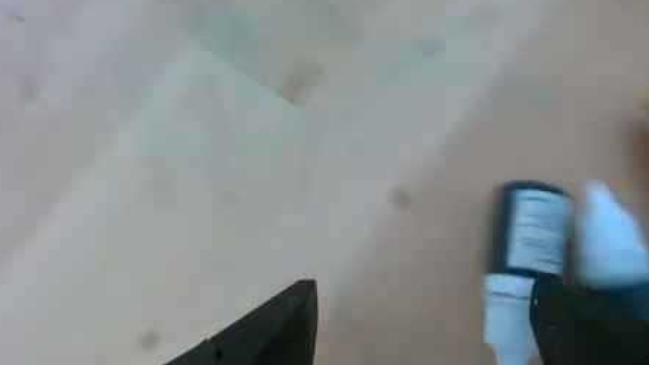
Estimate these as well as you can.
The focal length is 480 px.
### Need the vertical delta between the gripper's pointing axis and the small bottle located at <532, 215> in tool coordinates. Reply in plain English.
In the end effector frame, the vertical misalignment between the approach axis and the small bottle located at <532, 215> is 1.4 centimeters up.

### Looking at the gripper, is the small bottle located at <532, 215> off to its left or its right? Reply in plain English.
Compared with the jaws, the small bottle located at <532, 215> is off to the right.

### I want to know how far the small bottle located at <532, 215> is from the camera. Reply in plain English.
In camera coordinates, the small bottle located at <532, 215> has a depth of 11.9 centimeters.

